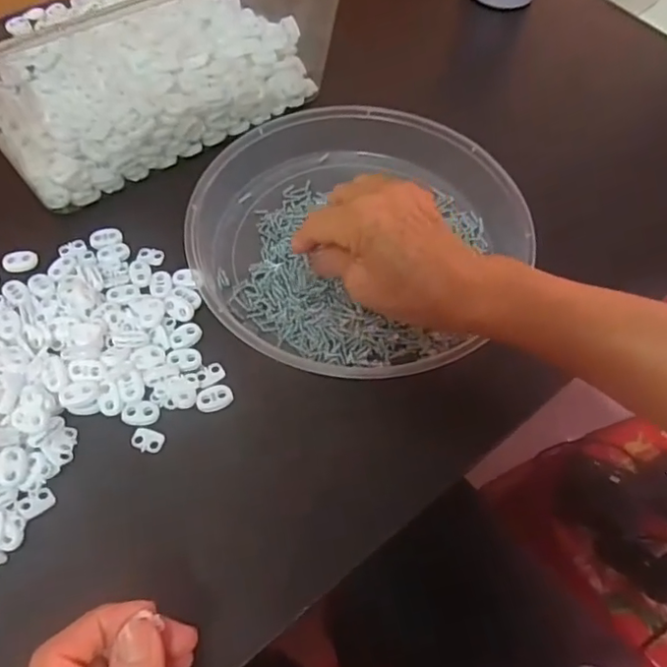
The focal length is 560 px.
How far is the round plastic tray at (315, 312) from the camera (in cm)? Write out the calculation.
Edges: (184, 242), (535, 242)
Physical span ≈ 25.5 cm
Span in the image = 535 − 184 = 351 px
Depth = focal length × physical span / span in the image = 560 × 25.5 / 351 = 40.7 cm
